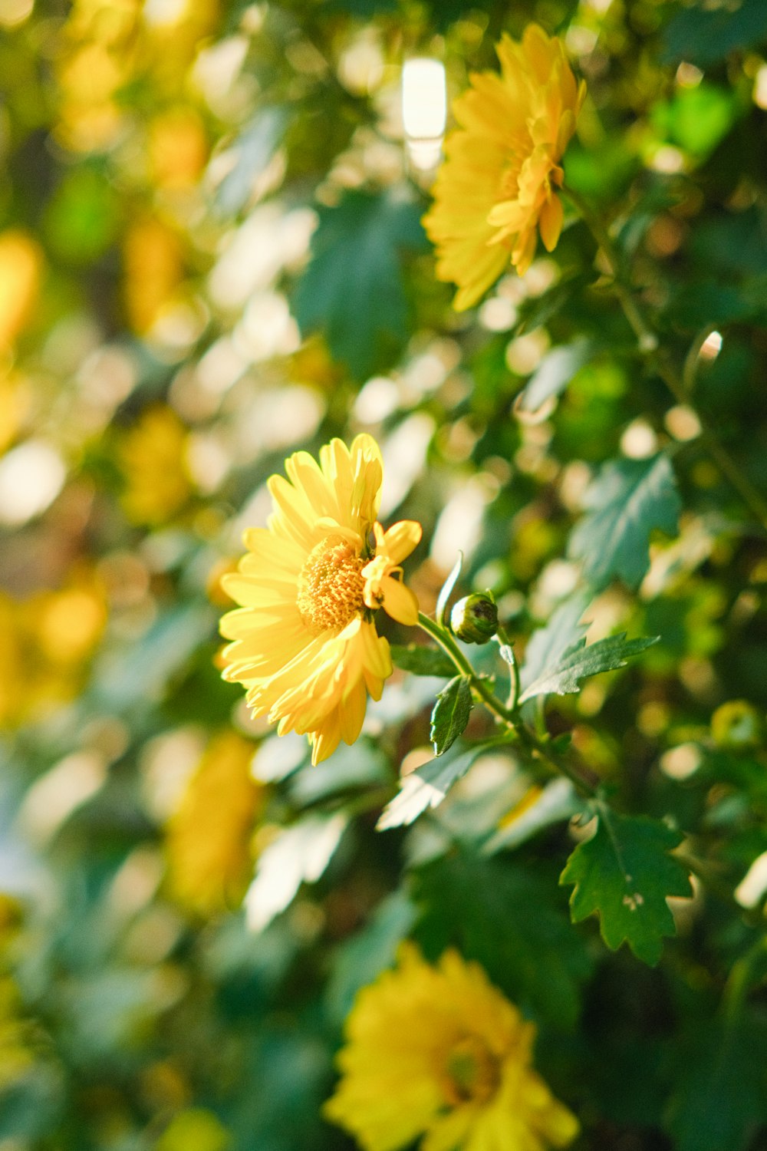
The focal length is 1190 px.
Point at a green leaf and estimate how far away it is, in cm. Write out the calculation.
Pixel: (360, 278)
Opposite edges: (353, 375), (374, 196)
Apparent size = √((374 - 353)² + (375 - 196)²) = 180 px
Real size ≈ 4.5 cm
Distance = focal length × real size / apparent size = 1190 × 4.5 / 180 = 29.8 cm
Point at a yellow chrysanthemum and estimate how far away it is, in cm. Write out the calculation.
Pixel: (320, 596)
Opposite edges: (313, 762), (340, 442)
Apparent size = √((340 - 313)² + (762 - 442)²) = 321 px
Real size ≈ 5.1 cm
Distance = focal length × real size / apparent size = 1190 × 5.1 / 321 = 18.9 cm
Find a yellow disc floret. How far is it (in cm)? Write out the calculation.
Pixel: (330, 586)
Opposite edges: (317, 634), (340, 539)
Apparent size = √((340 - 317)² + (634 - 539)²) = 98 px
Real size ≈ 1.6 cm
Distance = focal length × real size / apparent size = 1190 × 1.6 / 98 = 19.4 cm
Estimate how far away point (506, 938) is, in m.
0.24
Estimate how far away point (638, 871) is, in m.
0.19
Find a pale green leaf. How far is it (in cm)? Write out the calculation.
Pixel: (624, 519)
Opposite edges: (590, 584), (659, 455)
Apparent size = √((659 - 590)² + (584 - 455)²) = 146 px
Real size ≈ 2.8 cm
Distance = focal length × real size / apparent size = 1190 × 2.8 / 146 = 22.8 cm
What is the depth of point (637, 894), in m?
0.18
